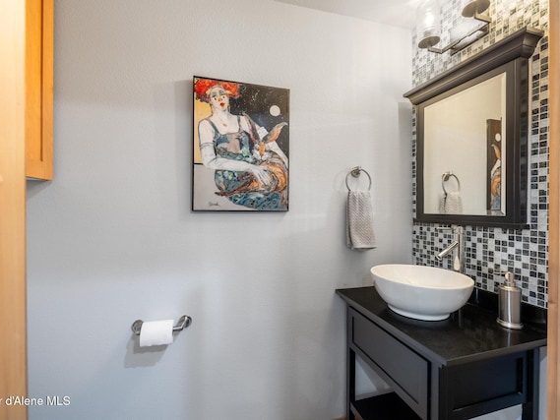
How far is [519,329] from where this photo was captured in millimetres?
949

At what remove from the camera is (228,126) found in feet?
4.08

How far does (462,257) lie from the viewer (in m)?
1.17

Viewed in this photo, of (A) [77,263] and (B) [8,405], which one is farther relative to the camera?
(A) [77,263]

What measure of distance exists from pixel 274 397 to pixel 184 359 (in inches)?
20.5

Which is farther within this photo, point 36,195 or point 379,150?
point 379,150

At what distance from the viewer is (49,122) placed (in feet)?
3.45

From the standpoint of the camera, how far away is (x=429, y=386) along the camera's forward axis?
2.78ft

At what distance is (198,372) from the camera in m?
1.26

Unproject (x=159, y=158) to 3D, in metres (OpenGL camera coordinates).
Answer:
(-0.56, 0.24, -1.20)

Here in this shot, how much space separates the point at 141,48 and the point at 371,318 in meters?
1.61

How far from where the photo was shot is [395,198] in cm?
152

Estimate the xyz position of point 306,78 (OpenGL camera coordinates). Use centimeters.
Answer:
(15, 72, -138)

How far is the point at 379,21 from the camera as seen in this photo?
1.47m

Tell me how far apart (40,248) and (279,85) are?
1.33 meters

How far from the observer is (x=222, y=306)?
1282mm

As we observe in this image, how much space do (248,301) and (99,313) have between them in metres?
0.67

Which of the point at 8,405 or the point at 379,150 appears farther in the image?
the point at 379,150

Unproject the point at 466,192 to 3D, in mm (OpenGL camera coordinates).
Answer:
(910, 86, -1221)

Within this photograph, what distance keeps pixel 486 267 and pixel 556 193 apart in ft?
2.79

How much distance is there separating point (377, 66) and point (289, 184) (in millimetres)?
883

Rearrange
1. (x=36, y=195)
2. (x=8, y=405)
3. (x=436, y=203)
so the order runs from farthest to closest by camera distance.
(x=436, y=203) > (x=36, y=195) > (x=8, y=405)

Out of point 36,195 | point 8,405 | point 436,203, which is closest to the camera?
point 8,405
